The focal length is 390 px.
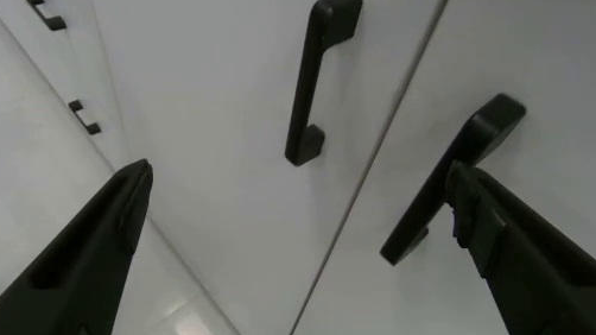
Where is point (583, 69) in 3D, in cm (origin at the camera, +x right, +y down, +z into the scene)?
(7.8, -2.7, 11.2)

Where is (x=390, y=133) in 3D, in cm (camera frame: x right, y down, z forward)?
(4.0, -1.5, 17.6)

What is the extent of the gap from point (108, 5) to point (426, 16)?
0.360m

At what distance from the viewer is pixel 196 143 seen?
365 mm

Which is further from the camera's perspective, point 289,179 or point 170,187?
point 170,187

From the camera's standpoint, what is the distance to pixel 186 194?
468 millimetres

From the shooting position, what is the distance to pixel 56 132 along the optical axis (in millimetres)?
941

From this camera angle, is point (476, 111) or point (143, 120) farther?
point (143, 120)

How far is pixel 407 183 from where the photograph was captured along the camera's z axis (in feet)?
0.593

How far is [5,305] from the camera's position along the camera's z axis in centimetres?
6.5

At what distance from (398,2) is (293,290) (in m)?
0.259

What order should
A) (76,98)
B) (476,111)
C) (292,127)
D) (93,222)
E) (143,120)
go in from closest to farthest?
1. (93,222)
2. (476,111)
3. (292,127)
4. (143,120)
5. (76,98)

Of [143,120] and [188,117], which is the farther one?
[143,120]

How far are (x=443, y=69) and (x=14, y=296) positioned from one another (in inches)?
5.54

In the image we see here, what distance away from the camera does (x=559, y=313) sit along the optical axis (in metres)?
0.075

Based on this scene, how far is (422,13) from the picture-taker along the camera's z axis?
0.141 m

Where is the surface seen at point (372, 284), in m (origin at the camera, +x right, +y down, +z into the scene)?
(0.045, 0.072, 0.239)

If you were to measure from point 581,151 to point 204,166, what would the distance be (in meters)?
0.311

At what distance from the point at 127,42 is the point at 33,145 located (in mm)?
708

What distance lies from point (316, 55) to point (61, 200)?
0.871 metres

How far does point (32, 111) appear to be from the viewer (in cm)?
97.5

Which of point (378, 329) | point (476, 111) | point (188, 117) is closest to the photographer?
point (476, 111)

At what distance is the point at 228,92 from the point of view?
0.273 meters
